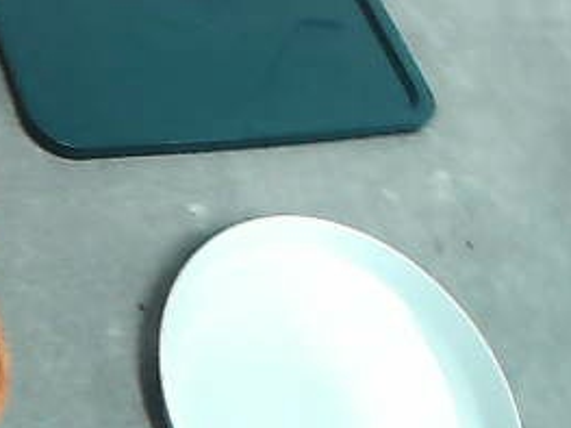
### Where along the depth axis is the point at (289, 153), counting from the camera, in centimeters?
Approximately 54 cm.

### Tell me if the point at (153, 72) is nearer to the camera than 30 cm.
No

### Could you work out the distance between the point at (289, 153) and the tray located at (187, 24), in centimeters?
My estimate is 9 cm.

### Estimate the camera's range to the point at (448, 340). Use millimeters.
Estimated at 507 mm.

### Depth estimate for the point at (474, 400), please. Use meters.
Close to 0.50 m.

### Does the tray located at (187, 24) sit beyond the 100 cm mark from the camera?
No

